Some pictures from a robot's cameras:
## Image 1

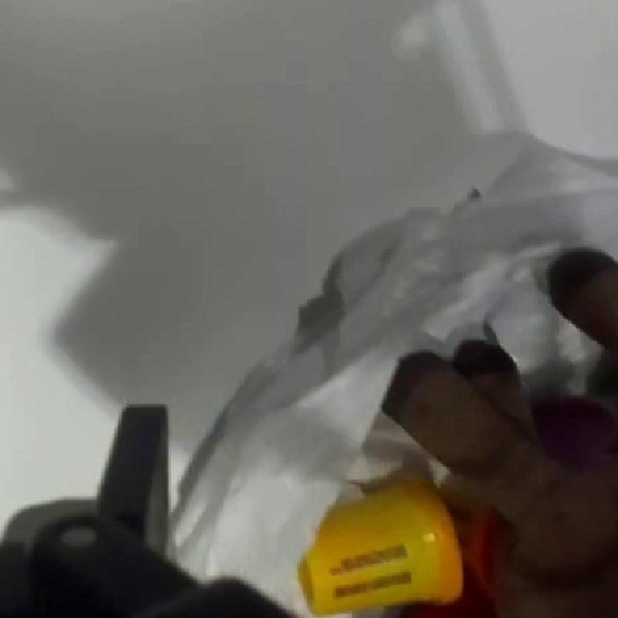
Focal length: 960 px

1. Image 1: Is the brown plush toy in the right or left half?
right
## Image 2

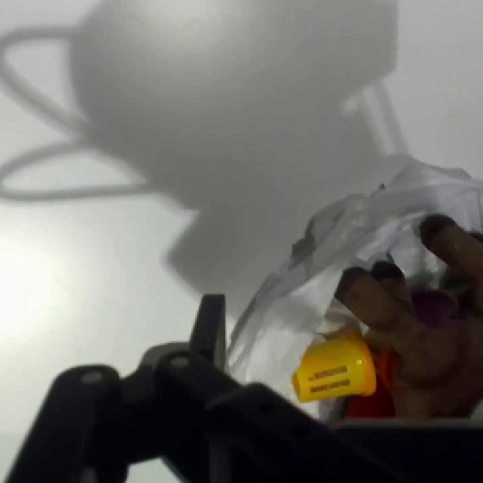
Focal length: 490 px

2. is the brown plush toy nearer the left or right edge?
right
